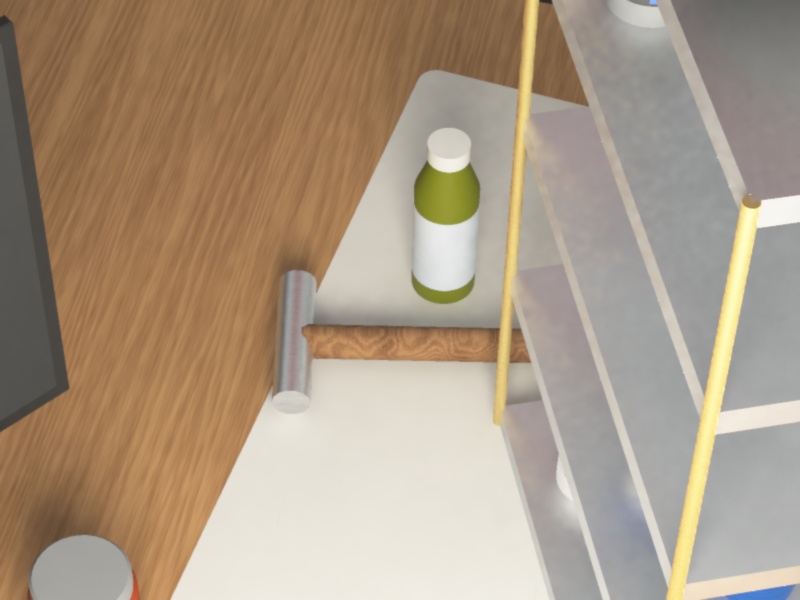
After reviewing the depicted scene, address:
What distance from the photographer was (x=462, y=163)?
1577 millimetres

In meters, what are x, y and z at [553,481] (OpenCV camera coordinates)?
(0.104, 0.122, 1.553)

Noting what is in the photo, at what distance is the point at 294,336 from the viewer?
1.62m

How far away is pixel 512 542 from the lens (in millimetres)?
1540

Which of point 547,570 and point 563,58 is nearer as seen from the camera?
point 547,570

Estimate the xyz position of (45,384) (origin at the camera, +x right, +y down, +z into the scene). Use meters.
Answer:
(-0.217, 0.052, 1.410)

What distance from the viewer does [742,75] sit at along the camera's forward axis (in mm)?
990

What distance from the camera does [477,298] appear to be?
1678mm

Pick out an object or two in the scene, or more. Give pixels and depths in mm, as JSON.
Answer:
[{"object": "bottle", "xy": [445, 220], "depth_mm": 1605}]

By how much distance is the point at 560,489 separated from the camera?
1.55 m

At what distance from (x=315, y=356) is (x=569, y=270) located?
36.0 centimetres

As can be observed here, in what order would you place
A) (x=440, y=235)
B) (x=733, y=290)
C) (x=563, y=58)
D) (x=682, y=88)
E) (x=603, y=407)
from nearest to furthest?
(x=733, y=290) < (x=682, y=88) < (x=603, y=407) < (x=440, y=235) < (x=563, y=58)

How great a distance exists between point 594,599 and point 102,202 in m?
0.50

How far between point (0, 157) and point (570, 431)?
38.8 centimetres

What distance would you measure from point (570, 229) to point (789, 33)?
1.069 ft

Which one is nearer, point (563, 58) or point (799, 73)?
point (799, 73)

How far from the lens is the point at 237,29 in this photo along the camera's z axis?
6.099ft

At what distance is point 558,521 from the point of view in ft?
5.03
